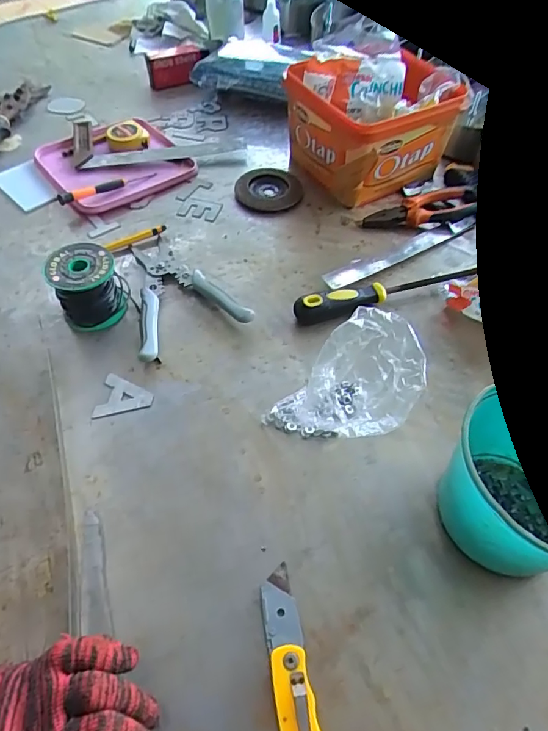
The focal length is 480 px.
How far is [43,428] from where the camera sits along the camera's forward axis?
1.493 feet

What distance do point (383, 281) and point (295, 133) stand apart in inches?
10.99

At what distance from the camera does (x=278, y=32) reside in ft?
3.465

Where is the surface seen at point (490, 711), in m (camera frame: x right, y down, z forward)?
(0.152, 0.243, 0.338)

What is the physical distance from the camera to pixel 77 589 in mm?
377

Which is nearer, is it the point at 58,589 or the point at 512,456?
the point at 58,589

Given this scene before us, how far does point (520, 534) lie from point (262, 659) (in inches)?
7.94

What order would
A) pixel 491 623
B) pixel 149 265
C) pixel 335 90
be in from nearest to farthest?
1. pixel 491 623
2. pixel 149 265
3. pixel 335 90

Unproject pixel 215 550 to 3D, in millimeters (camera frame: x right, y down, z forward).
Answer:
(-48, 152, 398)

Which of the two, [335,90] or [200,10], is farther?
[200,10]

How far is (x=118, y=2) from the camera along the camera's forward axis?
50.92 inches

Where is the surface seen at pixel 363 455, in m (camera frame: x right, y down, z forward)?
(0.084, 0.084, 0.451)

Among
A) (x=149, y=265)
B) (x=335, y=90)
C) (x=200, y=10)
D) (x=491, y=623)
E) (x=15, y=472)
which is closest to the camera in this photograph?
(x=491, y=623)

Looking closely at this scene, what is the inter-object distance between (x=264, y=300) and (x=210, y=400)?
15.2 centimetres

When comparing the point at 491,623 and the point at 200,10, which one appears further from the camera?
the point at 200,10

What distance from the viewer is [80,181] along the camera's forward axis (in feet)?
2.315

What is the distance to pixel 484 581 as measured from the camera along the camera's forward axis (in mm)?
391

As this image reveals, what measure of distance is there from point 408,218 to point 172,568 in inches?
20.41

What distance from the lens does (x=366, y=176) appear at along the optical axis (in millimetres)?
642

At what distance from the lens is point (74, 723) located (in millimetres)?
285

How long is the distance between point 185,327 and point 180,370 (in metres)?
0.061

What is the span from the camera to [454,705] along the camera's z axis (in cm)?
34.0

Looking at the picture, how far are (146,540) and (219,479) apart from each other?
0.258 feet
